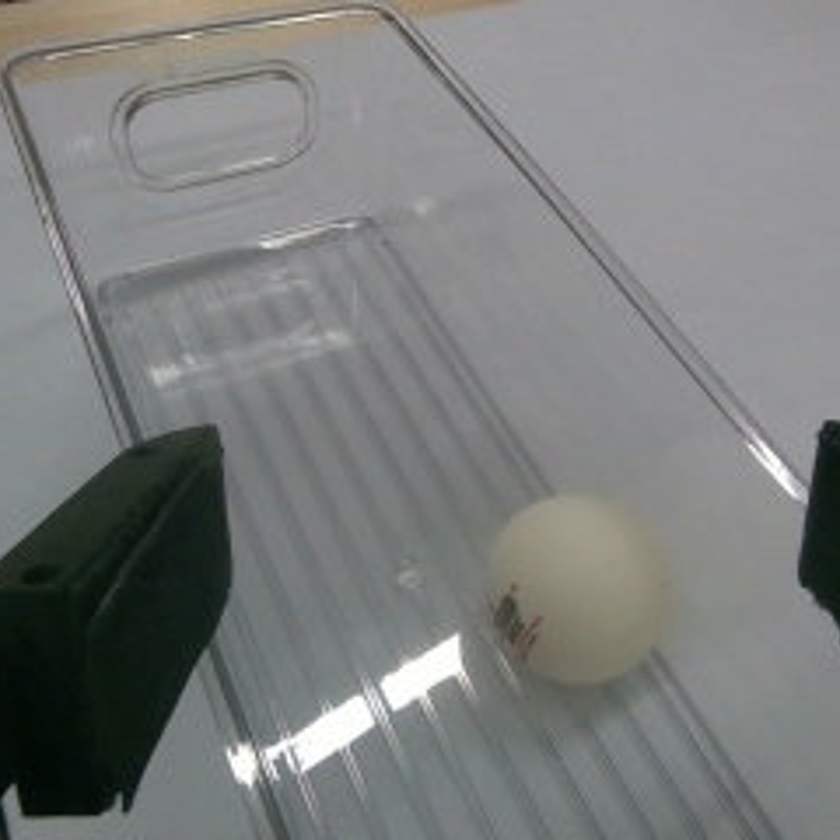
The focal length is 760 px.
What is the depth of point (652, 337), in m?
0.24
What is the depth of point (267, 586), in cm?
18.2
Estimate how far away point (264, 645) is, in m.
0.17
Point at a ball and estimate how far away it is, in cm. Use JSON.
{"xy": [575, 582], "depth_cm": 15.0}
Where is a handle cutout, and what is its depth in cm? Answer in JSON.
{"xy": [211, 131], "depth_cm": 27.2}
